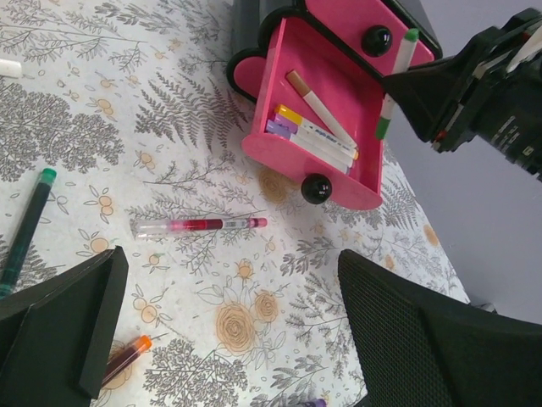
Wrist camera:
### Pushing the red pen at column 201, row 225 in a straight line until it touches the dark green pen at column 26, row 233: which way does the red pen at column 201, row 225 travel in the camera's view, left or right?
Left

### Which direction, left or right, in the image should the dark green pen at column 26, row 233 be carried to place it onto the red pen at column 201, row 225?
Right

